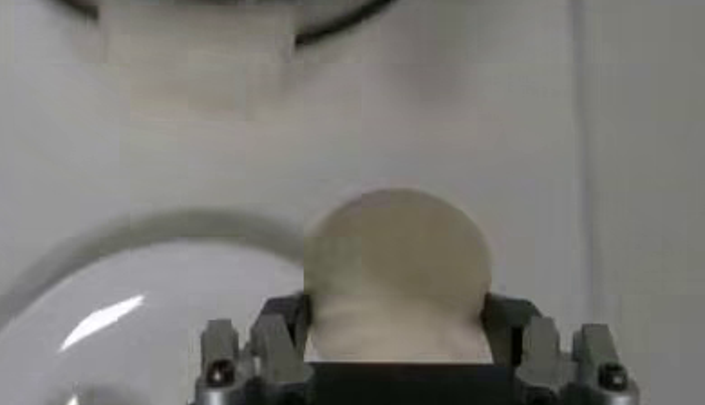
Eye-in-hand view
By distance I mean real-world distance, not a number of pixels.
What is the Euclidean distance between the spot at (0, 120) and the spot at (649, 53)? Reply in plain English.

Best guess: 19.9 inches.

For my depth test, please say which of the spot at (0, 120) and the spot at (593, 346) is the farther object. Reply in plain English.

The spot at (0, 120) sits farther back.

Depth of the spot at (416, 263) from the viewer? Reply in plain English.

Somewhere near 9.0 inches.

Give me the depth of the spot at (102, 371). Reply in plain English.

Depth: 17.2 inches.

Is the spot at (649, 53) more than 9 inches from where the picture was taken?

yes

At what distance from the camera does the spot at (20, 109) appear? Reply in plain English.

17.6 inches, roughly.

What distance separates the spot at (416, 263) from the spot at (622, 75)? Reply in plain English.

My estimate is 14.2 inches.

What's the range from the camera to the spot at (622, 75)? Reply in plain English.

Around 19.4 inches.

